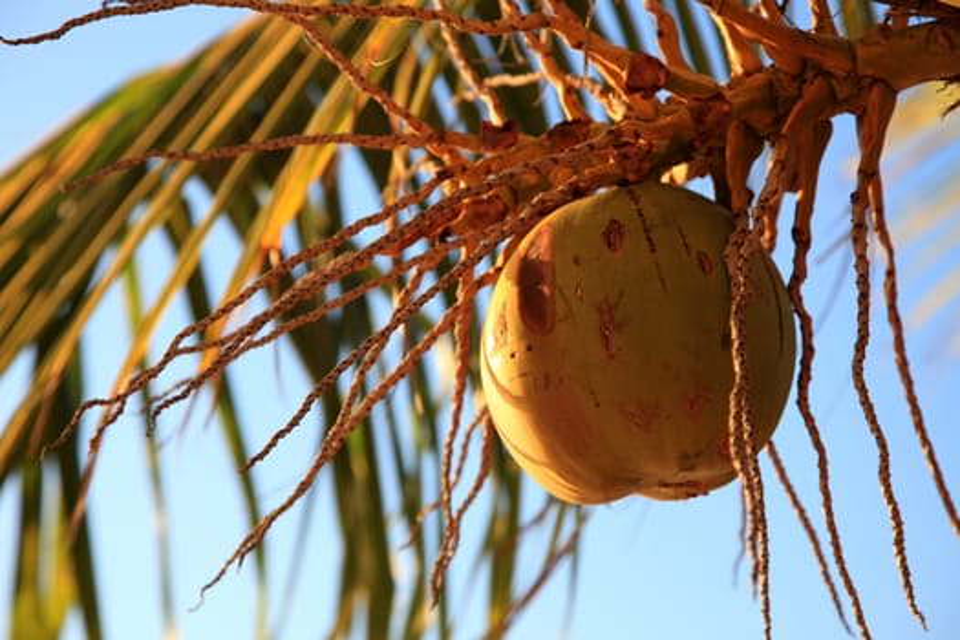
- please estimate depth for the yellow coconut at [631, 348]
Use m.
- The depth is 1.53 m.
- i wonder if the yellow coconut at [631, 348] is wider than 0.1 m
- yes
